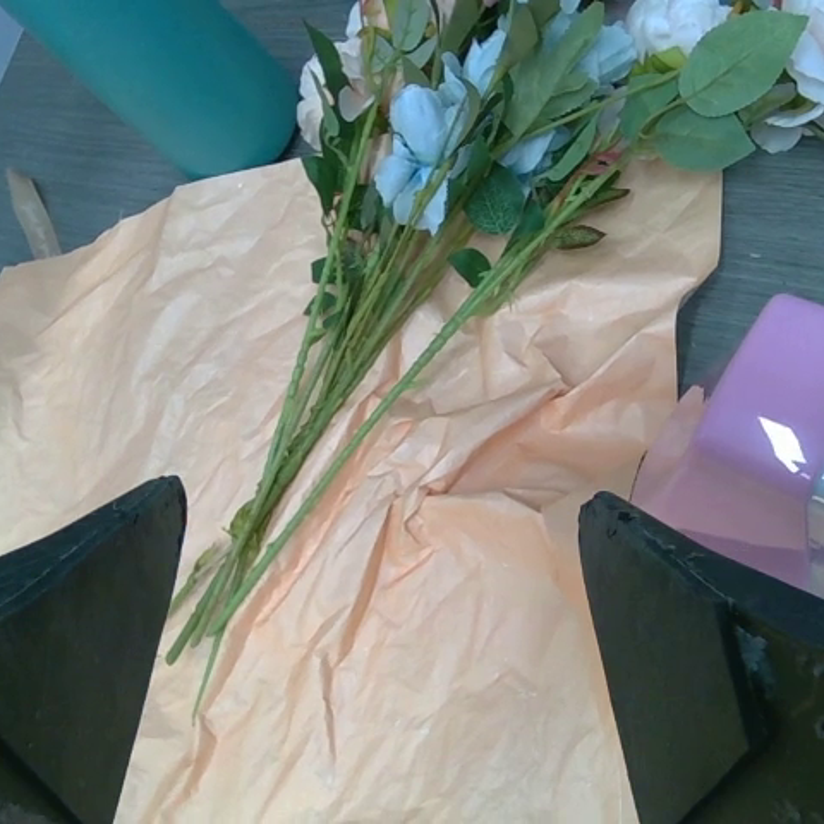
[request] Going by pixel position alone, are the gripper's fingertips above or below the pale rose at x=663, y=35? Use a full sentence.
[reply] The gripper's fingertips appear below the pale rose at x=663, y=35 in the photo.
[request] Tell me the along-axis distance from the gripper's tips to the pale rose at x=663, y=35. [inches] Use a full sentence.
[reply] Looking down the gripper's axis, the fingertips are behind the pale rose at x=663, y=35 by 10.9 inches.
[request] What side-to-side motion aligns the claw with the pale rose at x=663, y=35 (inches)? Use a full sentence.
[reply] The TCP must translate sideways to align with the pale rose at x=663, y=35, by 5.1 inches right.
